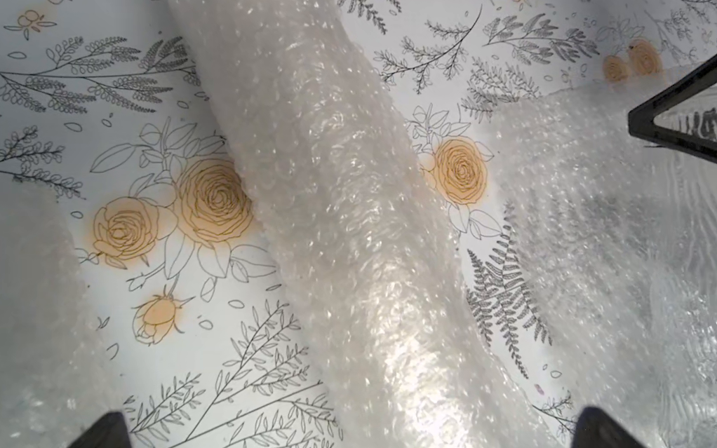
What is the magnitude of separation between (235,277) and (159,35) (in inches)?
4.64

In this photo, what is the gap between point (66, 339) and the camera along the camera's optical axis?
0.153 metres

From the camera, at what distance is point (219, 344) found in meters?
0.223

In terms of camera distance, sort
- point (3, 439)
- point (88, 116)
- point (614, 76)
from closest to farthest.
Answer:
point (3, 439) → point (88, 116) → point (614, 76)

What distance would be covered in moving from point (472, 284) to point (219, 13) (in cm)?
19.6

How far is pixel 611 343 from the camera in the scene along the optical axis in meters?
0.326

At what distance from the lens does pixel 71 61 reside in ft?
0.670

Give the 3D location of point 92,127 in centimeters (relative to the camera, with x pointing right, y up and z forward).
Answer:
(-12.0, 4.1, 20.6)

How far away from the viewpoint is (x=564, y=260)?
318mm

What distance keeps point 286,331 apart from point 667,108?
0.247m

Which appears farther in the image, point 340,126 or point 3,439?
point 340,126

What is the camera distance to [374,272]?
0.617 ft

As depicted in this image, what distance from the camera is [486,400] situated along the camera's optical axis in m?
0.206

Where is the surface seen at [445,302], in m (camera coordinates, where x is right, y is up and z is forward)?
(0.036, -0.029, 0.203)

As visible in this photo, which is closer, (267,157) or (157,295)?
(267,157)

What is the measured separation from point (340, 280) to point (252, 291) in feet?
0.203

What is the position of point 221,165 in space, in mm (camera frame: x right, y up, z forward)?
(-68, 28, 231)

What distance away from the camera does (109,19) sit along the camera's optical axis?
0.697ft

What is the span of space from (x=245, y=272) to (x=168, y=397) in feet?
0.193

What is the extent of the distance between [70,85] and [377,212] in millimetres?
148

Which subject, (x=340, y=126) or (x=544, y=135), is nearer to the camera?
(x=340, y=126)

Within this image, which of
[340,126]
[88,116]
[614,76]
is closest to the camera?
[340,126]

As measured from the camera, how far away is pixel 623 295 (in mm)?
336
